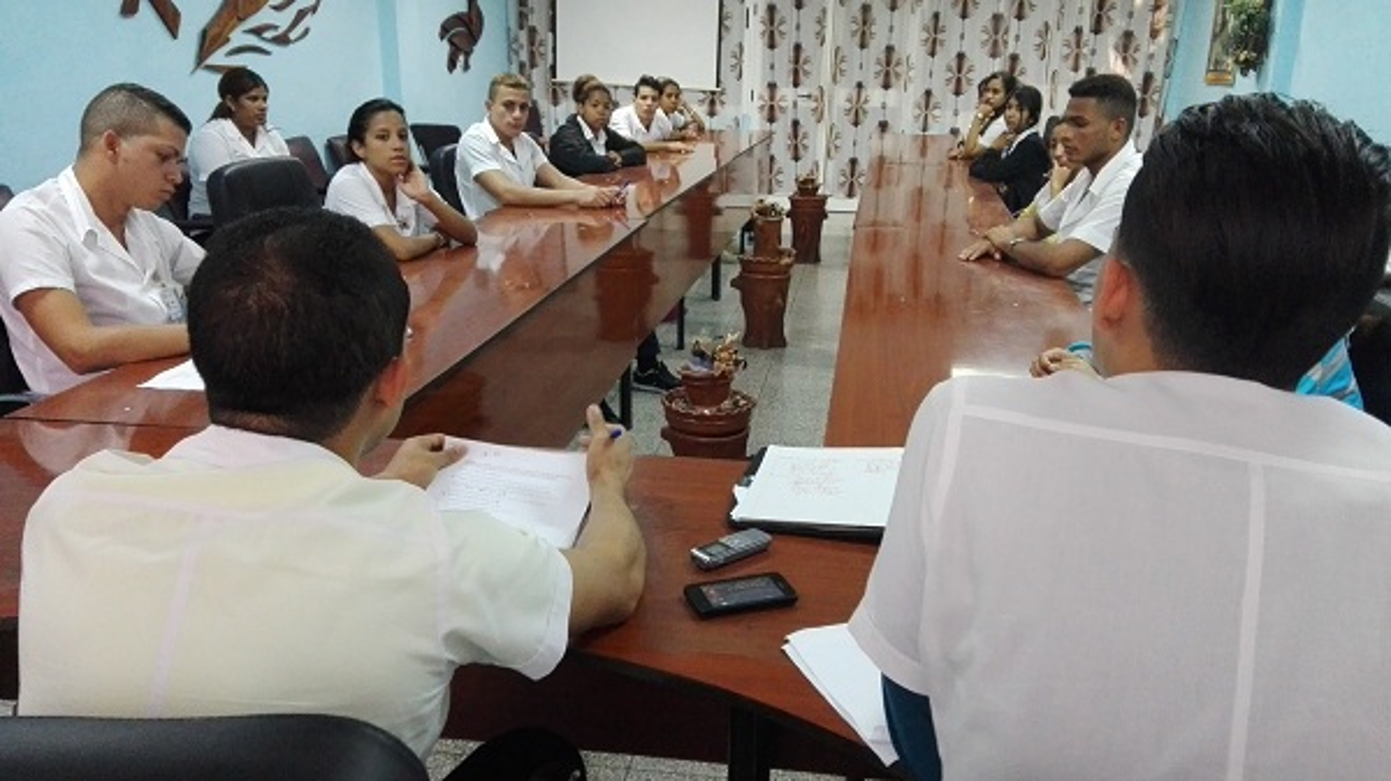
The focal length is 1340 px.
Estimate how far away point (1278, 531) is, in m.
1.165
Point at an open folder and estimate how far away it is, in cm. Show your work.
Pixel: (817, 490)
Edges: (736, 497), (896, 483)
Span in pixels = √((896 − 736)² + (497 − 483)²) = 161 px
Real span ≈ 22.5 cm
Distance from the camera = focal length × real span / span in pixels = 1340 × 22.5 / 161 = 187.3 cm
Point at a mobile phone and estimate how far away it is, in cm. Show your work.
Pixel: (740, 594)
Edges: (687, 601), (794, 589)
Span in pixels = √((794 − 687)² + (601 − 589)²) = 108 px
Real span ≈ 13.1 cm
Distance from the camera = focal length × real span / span in pixels = 1340 × 13.1 / 108 = 162.5 cm
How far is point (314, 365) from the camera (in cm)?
140.3
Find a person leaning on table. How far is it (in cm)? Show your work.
Pixel: (302, 524)
Edges: (24, 566), (627, 473)
Span in pixels = √((627 − 24)² + (566 − 473)²) = 610 px
Real span ≈ 60.0 cm
Distance from the camera = focal length × real span / span in pixels = 1340 × 60.0 / 610 = 131.8 cm
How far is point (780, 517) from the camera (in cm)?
180.6
